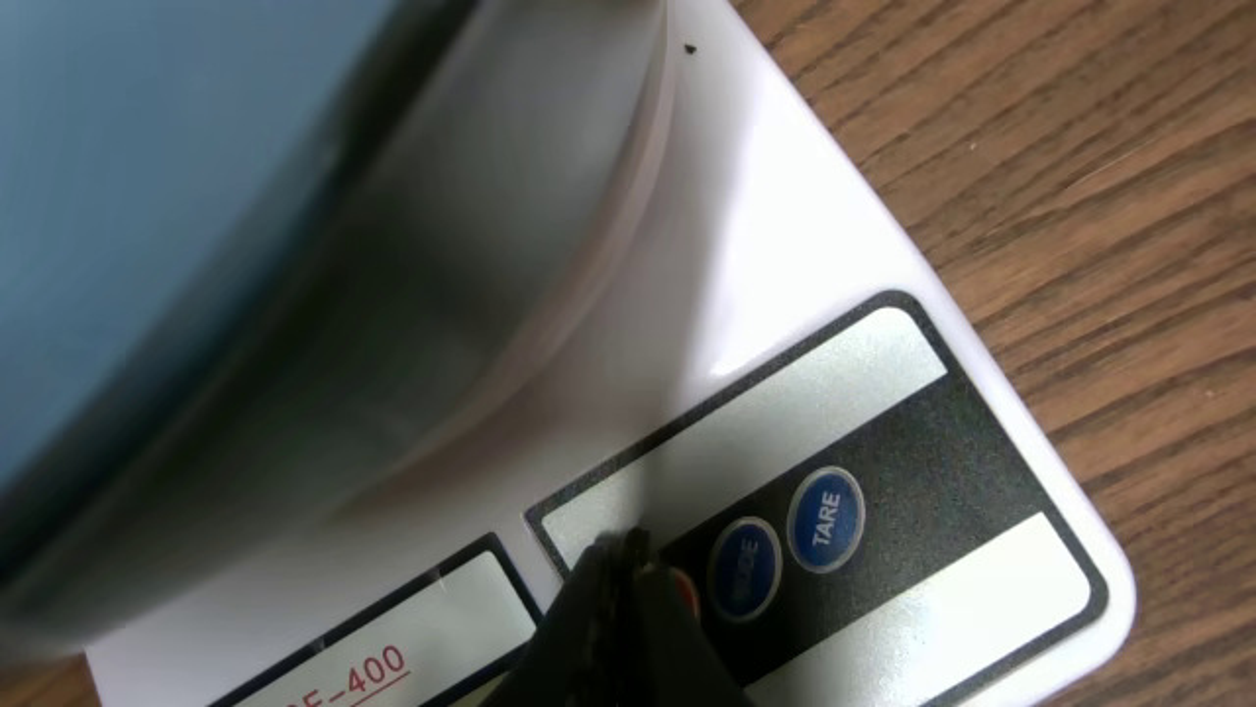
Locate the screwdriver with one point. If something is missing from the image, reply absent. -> absent
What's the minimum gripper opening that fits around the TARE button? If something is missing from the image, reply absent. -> 11mm.
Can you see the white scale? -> Yes.
